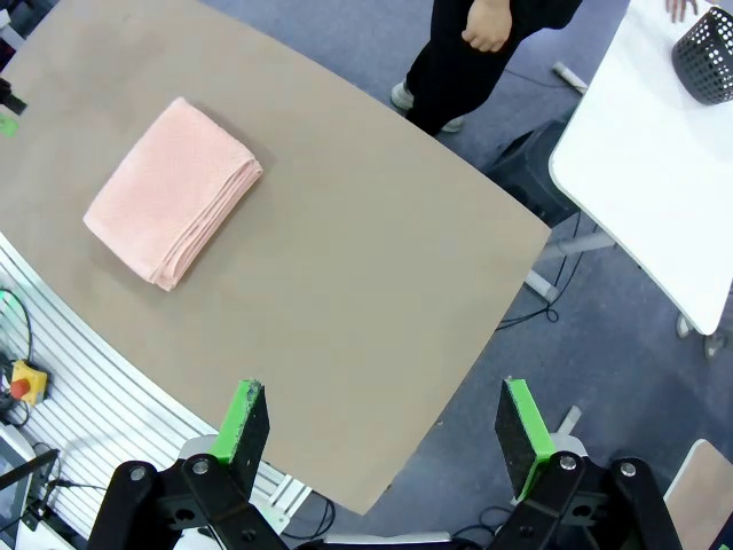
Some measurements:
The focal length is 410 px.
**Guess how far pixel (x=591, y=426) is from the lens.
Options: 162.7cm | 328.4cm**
162.7cm

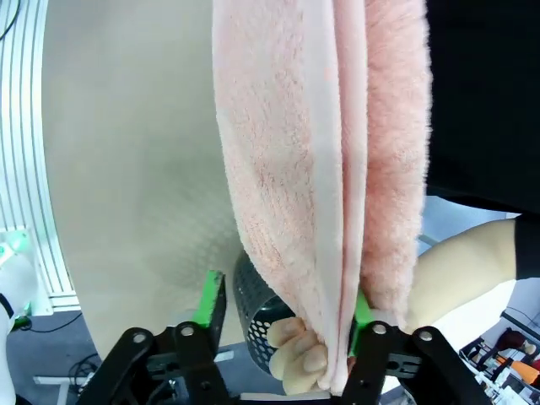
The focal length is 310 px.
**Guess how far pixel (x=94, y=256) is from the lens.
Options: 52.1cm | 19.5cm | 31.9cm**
52.1cm

